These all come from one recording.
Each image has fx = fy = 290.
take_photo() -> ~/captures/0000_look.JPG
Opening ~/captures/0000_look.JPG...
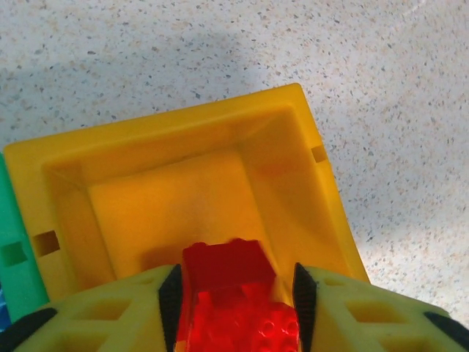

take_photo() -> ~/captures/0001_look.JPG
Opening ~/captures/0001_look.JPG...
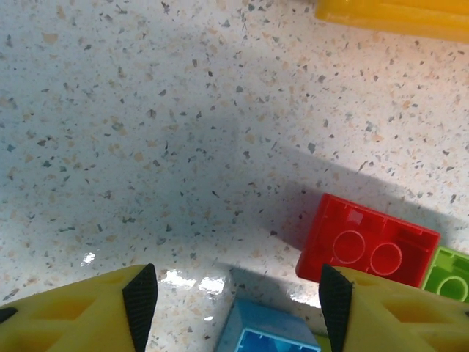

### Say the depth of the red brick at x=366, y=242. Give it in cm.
11

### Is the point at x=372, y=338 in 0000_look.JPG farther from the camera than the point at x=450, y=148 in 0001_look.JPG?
No

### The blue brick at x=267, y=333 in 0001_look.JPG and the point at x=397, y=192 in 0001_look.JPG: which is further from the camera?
point at x=397, y=192 in 0001_look.JPG

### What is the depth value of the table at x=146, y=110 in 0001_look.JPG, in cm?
11

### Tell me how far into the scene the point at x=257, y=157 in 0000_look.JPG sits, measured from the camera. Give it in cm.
17

